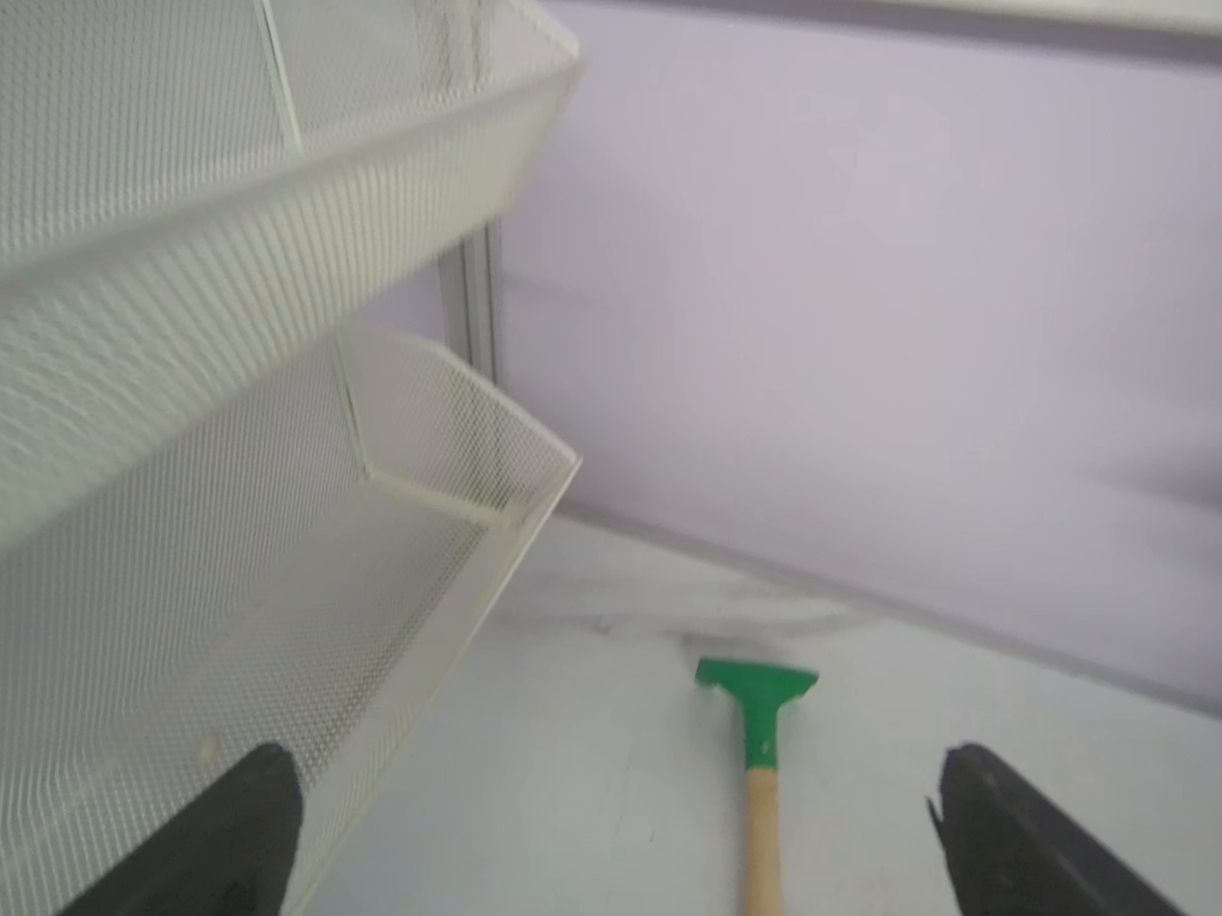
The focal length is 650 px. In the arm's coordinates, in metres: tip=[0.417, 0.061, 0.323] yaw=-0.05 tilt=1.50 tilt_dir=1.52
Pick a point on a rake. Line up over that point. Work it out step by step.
Rake: at (756, 775)
Going straight down, the gripper lands: below the picture
Offset right in the picture ≈ 0.092 m
Offset up in the picture ≈ 0.158 m
Picture right, in the arm's axes = (cos(yaw), sin(yaw)) = (cos(-0.05), sin(-0.05)) = (0.999, -0.050)
Picture up, in the arm's axes = (-sin(yaw), cos(yaw)) = (0.050, 0.999)
Move = offset right × picture right + offset up × picture up = 0.092 × (0.999, -0.050) + 0.158 × (0.050, 0.999) = (0.100, 0.153) m
Goal = tip + move = (0.417, 0.061) + (0.100, 0.153) = (0.517, 0.214) m
Length of the move = √(0.100² + 0.153²) = 0.183 m
Lined up to begin with (within 0.02 m)? 0.183 ≥ 0.02, so no
